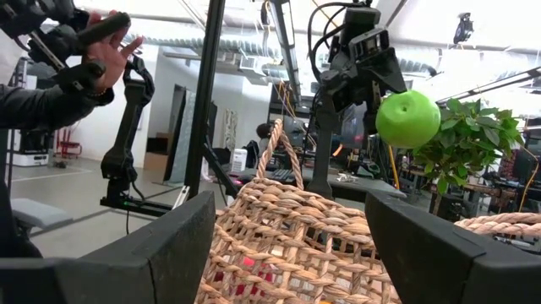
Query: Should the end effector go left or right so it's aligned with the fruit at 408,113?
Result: right
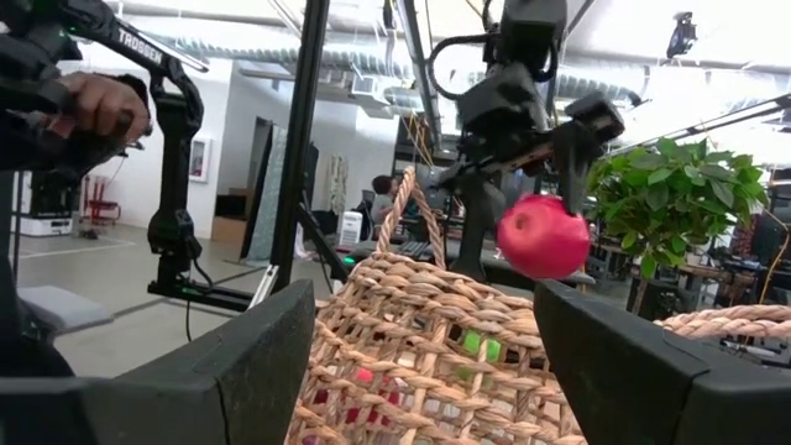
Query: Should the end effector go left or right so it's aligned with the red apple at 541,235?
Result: right
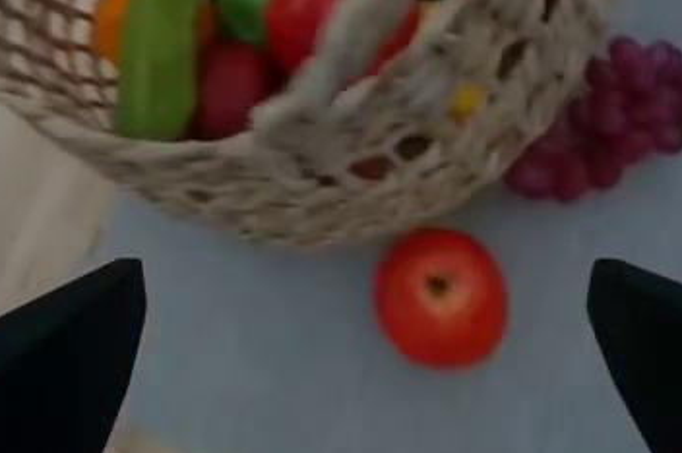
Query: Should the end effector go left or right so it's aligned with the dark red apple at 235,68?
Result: left
